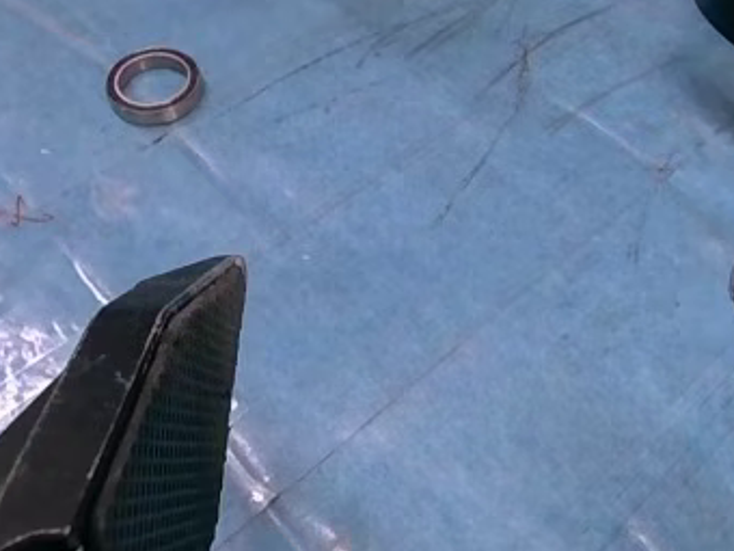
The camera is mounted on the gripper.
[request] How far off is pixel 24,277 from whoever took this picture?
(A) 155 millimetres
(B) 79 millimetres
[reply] A
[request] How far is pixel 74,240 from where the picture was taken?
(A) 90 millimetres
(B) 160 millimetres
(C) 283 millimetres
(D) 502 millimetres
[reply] B
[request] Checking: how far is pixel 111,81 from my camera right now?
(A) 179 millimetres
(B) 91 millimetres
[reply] A
